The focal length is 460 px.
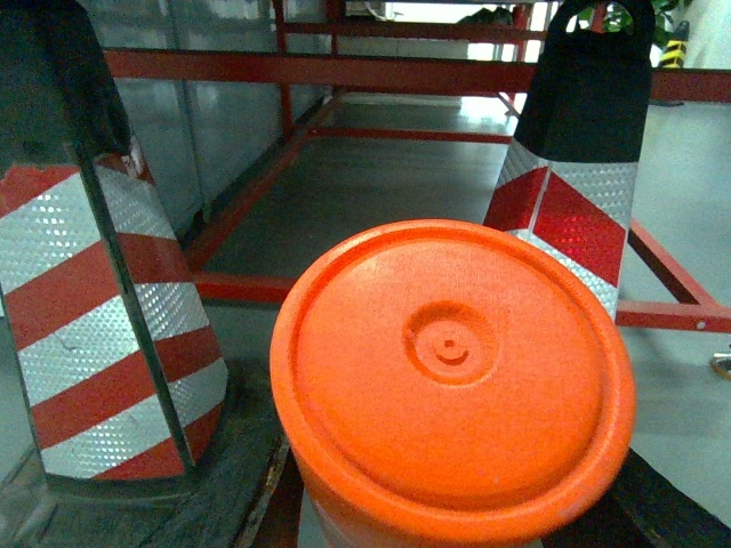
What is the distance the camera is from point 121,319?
1.602 feet

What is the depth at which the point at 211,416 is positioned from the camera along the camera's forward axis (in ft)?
2.14

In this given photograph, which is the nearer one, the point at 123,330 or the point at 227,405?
the point at 123,330

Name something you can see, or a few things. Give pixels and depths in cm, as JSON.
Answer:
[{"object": "orange round cap", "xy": [452, 384], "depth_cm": 6.3}]

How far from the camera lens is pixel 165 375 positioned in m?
0.54

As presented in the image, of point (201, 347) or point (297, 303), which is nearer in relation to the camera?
point (297, 303)

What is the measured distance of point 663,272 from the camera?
104.9 centimetres

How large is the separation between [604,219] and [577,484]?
1.566 ft

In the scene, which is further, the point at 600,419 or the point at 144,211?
the point at 144,211

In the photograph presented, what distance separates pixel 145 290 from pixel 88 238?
8.2 centimetres

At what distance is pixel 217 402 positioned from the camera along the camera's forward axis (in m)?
0.68

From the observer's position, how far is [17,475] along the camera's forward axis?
2.067 feet

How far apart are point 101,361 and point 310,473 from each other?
1.772ft

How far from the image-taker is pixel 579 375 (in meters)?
0.06

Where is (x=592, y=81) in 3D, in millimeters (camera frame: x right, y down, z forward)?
(202, -188, 423)

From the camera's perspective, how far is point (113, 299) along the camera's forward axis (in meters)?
0.48

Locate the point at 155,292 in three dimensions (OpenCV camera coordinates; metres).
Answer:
(-0.250, 0.010, 0.525)
